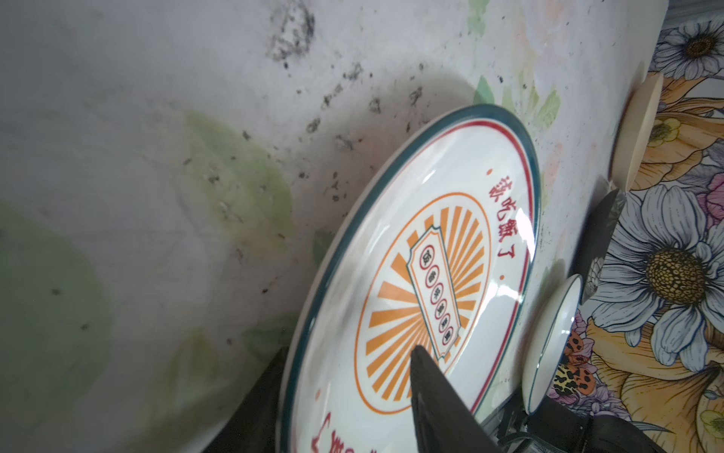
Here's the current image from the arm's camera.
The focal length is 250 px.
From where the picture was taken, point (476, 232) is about 15.2 cm away.
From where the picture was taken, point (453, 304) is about 15.8 cm away.
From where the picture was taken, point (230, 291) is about 7.8 cm away.
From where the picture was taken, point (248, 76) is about 6.9 cm away.
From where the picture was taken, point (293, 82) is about 7.6 cm away.
